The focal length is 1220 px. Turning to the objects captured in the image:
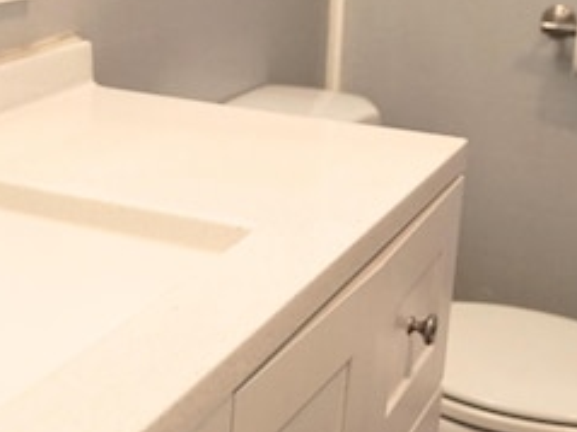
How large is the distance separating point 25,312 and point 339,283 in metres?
0.27

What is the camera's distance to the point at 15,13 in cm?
137

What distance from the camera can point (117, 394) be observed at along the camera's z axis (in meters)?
0.72

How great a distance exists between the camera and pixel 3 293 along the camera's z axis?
105 centimetres

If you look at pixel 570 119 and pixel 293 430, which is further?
pixel 570 119

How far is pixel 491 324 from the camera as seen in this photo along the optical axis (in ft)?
6.46

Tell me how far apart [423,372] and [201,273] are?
530 millimetres

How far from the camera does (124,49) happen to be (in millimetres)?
1608

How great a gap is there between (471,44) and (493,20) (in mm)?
58

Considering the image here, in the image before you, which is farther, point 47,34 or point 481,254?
point 481,254

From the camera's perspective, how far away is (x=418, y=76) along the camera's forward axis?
2320 mm

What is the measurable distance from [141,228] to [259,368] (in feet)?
0.76

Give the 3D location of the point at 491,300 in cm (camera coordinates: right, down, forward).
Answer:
(37, 15, 238)

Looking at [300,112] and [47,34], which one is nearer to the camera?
[47,34]

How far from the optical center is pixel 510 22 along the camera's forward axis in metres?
2.23

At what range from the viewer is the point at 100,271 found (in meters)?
1.04

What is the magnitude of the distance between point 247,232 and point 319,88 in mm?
1364

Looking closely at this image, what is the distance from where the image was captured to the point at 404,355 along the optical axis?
1.29 m

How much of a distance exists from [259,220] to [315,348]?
0.41ft

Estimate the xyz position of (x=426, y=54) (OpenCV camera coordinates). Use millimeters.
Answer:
(250, -299, 2304)

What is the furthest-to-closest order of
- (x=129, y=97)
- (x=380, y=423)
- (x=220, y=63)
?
1. (x=220, y=63)
2. (x=129, y=97)
3. (x=380, y=423)

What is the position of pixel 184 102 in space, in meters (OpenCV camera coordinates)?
(-0.12, -0.13, 1.43)

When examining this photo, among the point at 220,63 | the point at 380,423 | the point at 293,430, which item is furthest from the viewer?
the point at 220,63
